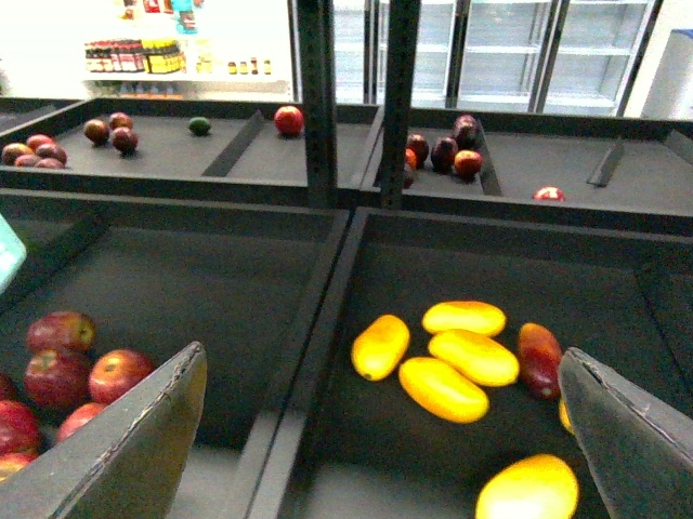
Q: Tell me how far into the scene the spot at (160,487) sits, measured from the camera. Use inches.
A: Roughly 3.2 inches
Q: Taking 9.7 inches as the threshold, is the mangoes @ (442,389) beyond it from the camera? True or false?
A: True
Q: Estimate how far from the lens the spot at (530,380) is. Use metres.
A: Roughly 0.554 metres
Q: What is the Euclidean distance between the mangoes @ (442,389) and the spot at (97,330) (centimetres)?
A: Roughly 53.9 centimetres
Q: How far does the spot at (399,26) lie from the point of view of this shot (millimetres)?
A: Roughly 691 millimetres
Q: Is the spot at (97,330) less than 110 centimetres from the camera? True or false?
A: True
